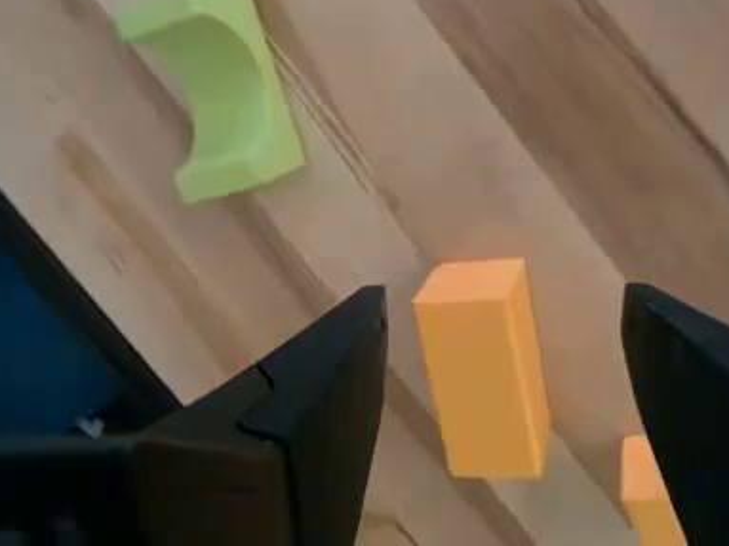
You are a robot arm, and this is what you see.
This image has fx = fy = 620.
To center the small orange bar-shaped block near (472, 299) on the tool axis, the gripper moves 0.6 cm to the left and 3.1 cm down.
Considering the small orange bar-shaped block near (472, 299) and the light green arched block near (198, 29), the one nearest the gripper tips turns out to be the small orange bar-shaped block.
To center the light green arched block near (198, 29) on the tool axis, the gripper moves 8.4 cm to the left and 4.1 cm up.
